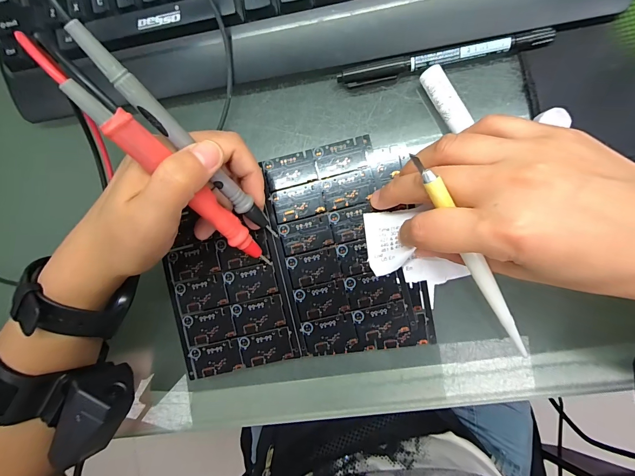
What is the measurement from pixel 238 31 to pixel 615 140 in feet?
0.858

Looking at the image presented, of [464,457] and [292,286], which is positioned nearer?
[292,286]

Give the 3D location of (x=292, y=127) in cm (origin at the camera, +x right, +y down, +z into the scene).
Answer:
(-1.9, -8.4, 23.8)

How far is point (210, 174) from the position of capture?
0.164 metres

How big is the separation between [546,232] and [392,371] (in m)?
0.151

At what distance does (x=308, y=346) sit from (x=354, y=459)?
18.3 centimetres

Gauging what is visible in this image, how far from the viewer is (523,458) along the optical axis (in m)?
0.426

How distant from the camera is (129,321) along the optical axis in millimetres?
278

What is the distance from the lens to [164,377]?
26.8 centimetres

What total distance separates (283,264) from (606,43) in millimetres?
261

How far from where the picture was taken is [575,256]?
5.39 inches

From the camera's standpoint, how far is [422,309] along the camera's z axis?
22.3cm

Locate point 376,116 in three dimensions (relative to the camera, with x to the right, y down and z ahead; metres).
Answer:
(0.043, -0.089, 0.230)

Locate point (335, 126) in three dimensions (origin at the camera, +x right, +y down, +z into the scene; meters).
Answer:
(0.014, -0.083, 0.235)

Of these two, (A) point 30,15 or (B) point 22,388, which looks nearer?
(B) point 22,388

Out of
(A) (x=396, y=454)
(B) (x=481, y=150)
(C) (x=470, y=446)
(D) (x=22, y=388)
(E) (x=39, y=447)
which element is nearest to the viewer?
(B) (x=481, y=150)

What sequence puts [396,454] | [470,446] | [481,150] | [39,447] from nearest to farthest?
[481,150]
[39,447]
[396,454]
[470,446]

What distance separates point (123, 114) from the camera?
146mm

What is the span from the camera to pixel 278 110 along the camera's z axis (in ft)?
0.789

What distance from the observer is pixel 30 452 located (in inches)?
8.45

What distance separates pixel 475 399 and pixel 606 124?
0.206 meters

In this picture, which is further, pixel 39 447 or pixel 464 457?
pixel 464 457

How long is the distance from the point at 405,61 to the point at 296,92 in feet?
0.266
